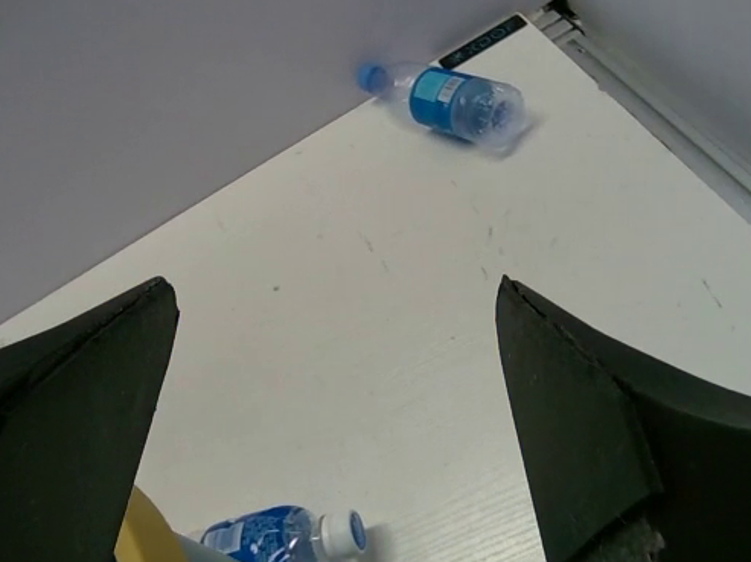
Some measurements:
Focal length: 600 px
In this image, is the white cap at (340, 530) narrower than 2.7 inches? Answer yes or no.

yes

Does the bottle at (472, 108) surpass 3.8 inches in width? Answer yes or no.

no

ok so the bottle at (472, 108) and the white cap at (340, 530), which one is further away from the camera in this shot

the bottle

